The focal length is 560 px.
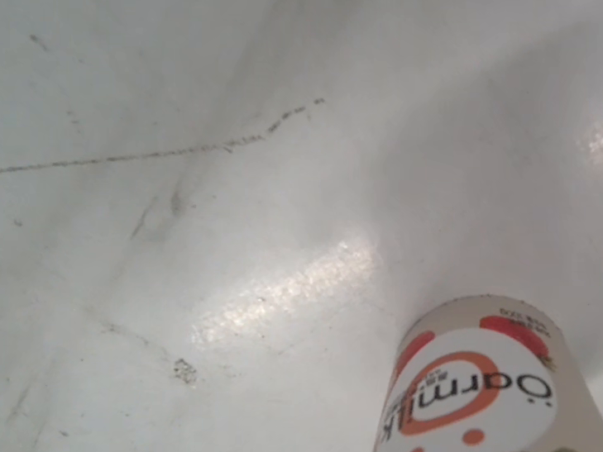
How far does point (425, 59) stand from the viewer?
0.110m

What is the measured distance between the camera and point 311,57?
0.116 meters

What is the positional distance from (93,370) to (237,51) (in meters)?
0.090

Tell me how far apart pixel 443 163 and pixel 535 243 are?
0.090 feet

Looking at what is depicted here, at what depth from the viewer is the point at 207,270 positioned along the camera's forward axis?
0.466ft

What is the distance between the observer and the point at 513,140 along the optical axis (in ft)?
0.366

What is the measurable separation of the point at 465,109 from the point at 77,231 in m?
0.091

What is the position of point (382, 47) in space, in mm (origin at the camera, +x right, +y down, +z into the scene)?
(16, -32, 111)

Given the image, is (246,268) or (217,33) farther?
(246,268)

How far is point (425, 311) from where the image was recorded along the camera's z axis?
13.3cm

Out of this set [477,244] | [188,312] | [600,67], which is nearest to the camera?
[600,67]

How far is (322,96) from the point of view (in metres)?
0.118

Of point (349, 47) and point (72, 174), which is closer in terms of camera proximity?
point (349, 47)

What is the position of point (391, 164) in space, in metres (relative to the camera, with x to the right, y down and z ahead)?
(0.020, -0.012, 0.120)

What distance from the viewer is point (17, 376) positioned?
0.169 meters

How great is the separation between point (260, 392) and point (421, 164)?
75 mm

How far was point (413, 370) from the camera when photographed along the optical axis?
4.45 inches

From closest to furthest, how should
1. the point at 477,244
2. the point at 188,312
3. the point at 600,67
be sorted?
1. the point at 600,67
2. the point at 477,244
3. the point at 188,312

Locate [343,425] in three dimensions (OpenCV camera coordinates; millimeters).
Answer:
(12, 52, 154)

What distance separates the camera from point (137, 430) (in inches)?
6.70

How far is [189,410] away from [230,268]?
0.046m

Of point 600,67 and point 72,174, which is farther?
point 72,174

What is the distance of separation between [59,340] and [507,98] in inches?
4.87
